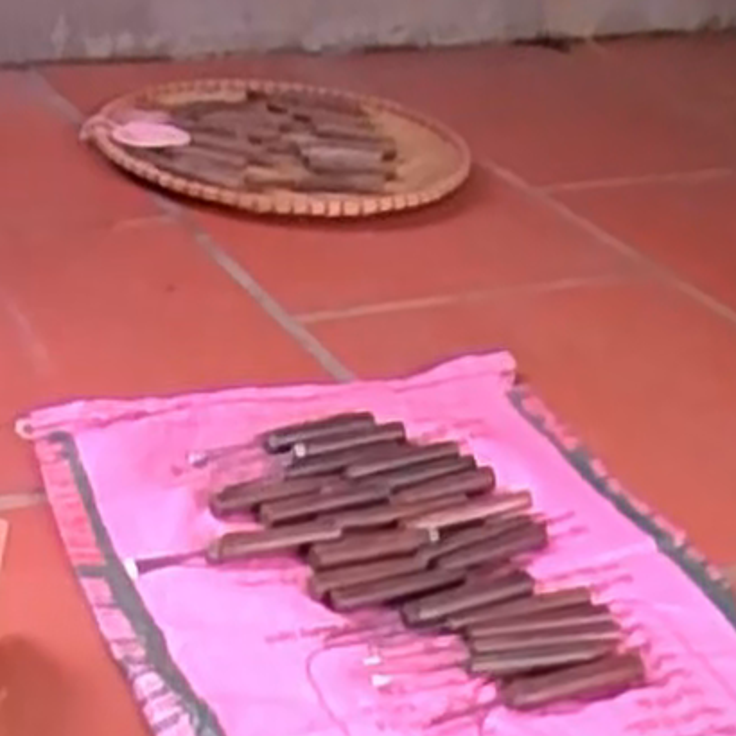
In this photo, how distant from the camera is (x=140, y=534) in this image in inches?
42.21

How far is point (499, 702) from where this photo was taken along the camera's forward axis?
3.165 feet

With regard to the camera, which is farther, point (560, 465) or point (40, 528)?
point (560, 465)

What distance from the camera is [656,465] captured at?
1.40 meters

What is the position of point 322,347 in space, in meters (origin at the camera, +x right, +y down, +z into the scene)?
(-0.047, -0.021, 1.410)

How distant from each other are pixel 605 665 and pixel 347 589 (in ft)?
0.64

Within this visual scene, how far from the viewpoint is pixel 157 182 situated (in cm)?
165.6

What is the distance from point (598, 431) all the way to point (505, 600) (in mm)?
404

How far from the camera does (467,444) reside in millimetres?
1233

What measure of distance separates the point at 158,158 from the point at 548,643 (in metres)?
0.90

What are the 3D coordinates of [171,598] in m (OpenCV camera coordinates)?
(-0.143, 0.167, 1.011)

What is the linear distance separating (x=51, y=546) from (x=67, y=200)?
612 mm

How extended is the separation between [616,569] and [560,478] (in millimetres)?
114

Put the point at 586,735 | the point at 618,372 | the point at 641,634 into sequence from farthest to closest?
1. the point at 618,372
2. the point at 641,634
3. the point at 586,735

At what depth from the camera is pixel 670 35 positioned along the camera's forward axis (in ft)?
8.77

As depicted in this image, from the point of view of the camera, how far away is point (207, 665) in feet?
3.13

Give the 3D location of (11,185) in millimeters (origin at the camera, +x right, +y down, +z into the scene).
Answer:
(-401, -205, 1544)

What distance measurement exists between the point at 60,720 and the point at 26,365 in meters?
0.44

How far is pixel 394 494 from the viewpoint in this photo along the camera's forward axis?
1.17m

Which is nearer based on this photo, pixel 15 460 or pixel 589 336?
pixel 15 460

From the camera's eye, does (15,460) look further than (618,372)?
No

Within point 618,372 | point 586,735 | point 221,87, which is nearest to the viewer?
point 586,735

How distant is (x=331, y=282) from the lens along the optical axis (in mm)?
1492
